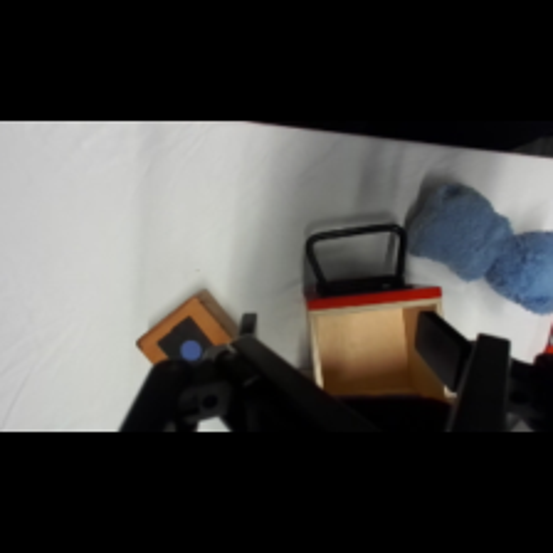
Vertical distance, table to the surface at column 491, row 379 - 269mm
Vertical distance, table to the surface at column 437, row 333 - 225mm
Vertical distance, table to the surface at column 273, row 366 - 260mm
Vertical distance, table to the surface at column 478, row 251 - 54mm
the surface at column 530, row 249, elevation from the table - 65mm
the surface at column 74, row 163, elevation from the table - 0mm
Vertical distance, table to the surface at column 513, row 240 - 55mm
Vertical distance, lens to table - 348mm
